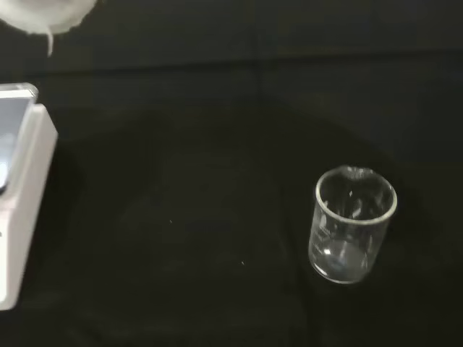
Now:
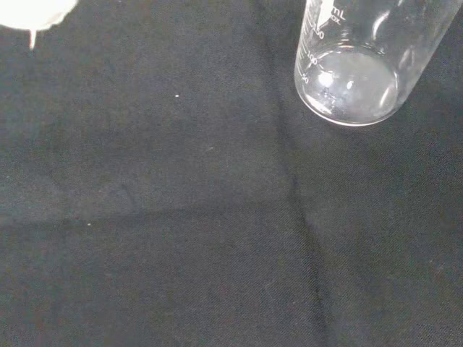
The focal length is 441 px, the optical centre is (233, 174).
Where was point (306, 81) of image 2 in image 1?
[315, 257]
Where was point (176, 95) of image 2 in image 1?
[242, 261]
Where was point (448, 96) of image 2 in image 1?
[398, 265]
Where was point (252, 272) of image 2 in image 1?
out of view
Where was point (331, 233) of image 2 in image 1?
[333, 346]
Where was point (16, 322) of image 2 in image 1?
out of view
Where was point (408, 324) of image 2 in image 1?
out of view
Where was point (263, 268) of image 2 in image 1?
out of view
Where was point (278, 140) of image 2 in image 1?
[301, 289]
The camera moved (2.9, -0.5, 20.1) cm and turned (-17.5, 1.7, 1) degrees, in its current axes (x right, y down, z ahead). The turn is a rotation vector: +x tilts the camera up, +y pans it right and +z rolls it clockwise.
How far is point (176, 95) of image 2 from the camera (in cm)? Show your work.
Match in image 1: (242, 261)
Lens distortion: small
Without the rotation = (242, 261) rotated by (17.5, -1.7, -1) degrees = (229, 125)
Parallax in x = 229 - 176 = 53 px
Pixels from centre = 229 - 233 = -4 px
Depth = (focal length × move right - pixels from centre × move ahead) / parallax = (441 × 2.9 - (-4) × 20.1) / 53 = (1278.9 - (-80.4)) / 53 = 1359.3 / 53 = 25.6 cm
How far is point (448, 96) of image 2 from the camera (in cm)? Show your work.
Match in image 1: (398, 265)
Lens distortion: small
Without the rotation = (398, 265) rotated by (17.5, -1.7, -1) degrees = (381, 126)
Parallax in x = 381 - 448 = -67 px
Pixels from centre = 381 - 233 = 148 px
Depth = (focal length × move right - pixels from centre × move ahead) / parallax = (441 × 2.9 - 148 × 20.1) / (-67) = (1278.9 - 2974.8) / (-67) = -1695.9 / (-67) = 25.3 cm
